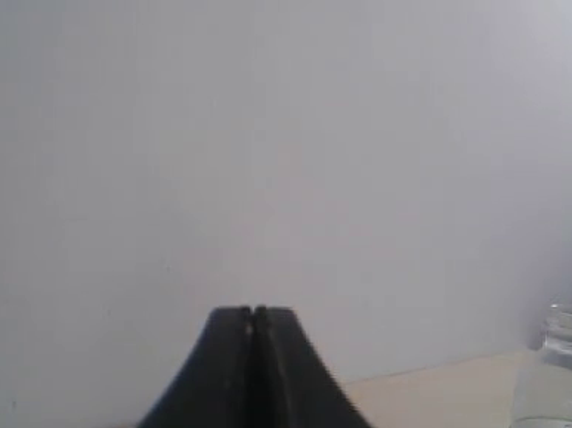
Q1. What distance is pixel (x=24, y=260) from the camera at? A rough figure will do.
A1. approx. 25 inches

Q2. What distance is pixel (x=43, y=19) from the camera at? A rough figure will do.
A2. approx. 23 inches

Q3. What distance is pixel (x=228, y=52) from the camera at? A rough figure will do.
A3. approx. 27 inches

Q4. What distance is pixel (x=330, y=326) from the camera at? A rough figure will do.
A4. approx. 32 inches

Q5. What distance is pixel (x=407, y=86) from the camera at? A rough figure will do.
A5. approx. 31 inches

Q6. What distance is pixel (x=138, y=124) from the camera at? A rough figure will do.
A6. approx. 26 inches

